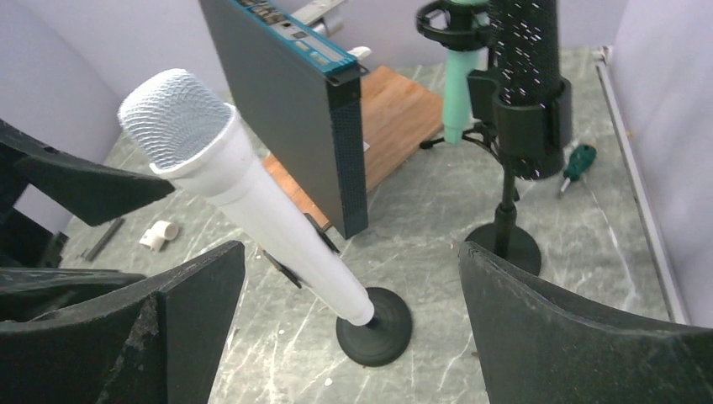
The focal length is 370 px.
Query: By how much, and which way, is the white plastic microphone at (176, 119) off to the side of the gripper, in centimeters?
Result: 7.8 centimetres to the left.
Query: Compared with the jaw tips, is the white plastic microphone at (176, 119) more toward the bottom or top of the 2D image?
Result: The white plastic microphone at (176, 119) is closer to the top edge than the jaw tips.
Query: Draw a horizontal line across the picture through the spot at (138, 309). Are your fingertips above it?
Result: Yes.
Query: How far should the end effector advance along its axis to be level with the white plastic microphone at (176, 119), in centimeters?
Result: Estimated 5.1 centimetres.
